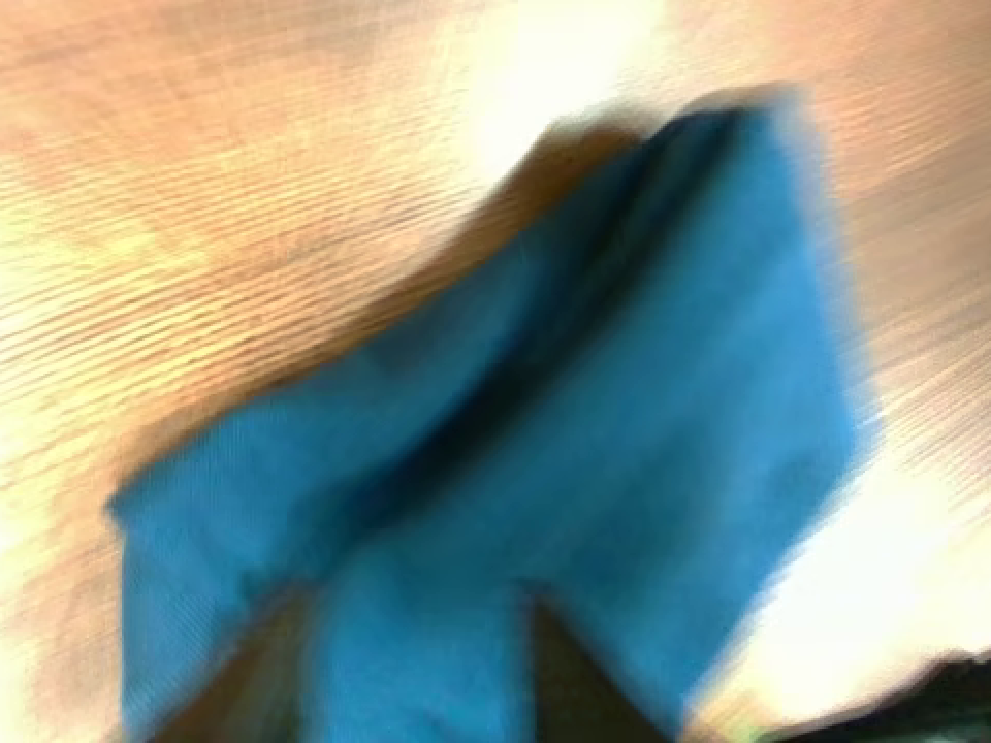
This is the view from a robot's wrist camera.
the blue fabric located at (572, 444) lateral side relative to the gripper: Right.
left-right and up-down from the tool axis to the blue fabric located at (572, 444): Right by 1.8 inches, down by 1.5 inches.
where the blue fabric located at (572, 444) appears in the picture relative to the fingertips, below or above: Above.
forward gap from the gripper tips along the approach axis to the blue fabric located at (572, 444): 4.1 inches.
